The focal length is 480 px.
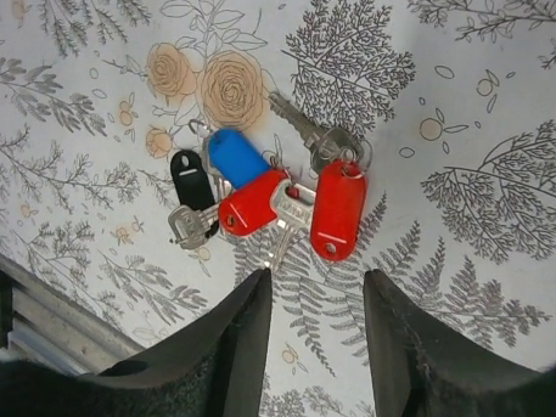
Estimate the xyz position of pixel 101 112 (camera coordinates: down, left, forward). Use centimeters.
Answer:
(-5.5, 10.1, 28.5)

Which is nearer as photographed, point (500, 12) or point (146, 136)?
point (500, 12)

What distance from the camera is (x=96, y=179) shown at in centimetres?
30.2

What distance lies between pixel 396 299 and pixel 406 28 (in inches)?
4.69

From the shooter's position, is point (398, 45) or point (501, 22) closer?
point (501, 22)

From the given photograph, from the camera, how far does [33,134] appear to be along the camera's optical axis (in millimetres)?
323

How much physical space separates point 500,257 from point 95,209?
0.789ft

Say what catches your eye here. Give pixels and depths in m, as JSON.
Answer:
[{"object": "bare silver key", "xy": [314, 137], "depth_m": 0.215}, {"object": "small black tag", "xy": [190, 176], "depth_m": 0.258}, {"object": "blue plastic-headed key", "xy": [237, 157], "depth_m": 0.236}, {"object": "red oblong plastic tag", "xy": [338, 209], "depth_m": 0.211}, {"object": "red plastic-headed key", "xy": [253, 203], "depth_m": 0.234}]

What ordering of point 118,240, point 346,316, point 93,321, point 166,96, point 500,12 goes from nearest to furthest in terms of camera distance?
point 500,12 → point 346,316 → point 166,96 → point 118,240 → point 93,321

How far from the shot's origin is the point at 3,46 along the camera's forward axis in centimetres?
31.7

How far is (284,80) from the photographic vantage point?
8.57 inches

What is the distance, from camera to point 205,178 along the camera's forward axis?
0.834ft

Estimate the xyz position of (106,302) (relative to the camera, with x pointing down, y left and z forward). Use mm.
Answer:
(63, 115, 329)

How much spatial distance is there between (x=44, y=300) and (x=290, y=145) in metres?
0.252

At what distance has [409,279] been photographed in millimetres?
209

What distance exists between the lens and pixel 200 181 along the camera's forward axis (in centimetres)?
25.6

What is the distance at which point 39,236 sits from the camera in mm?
350

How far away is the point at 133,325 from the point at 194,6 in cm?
20.2
